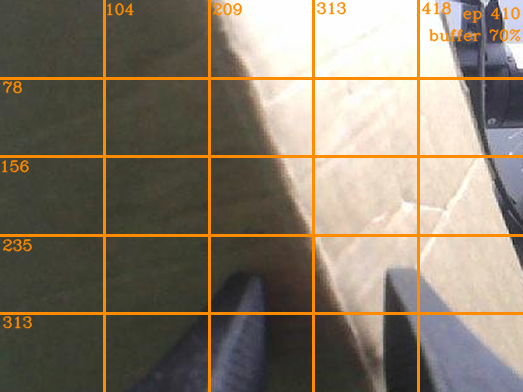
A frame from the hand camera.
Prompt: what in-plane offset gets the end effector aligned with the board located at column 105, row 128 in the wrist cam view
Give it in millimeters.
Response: 39 left, then 35 up

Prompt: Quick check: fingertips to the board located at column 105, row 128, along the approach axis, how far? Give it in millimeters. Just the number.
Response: 6

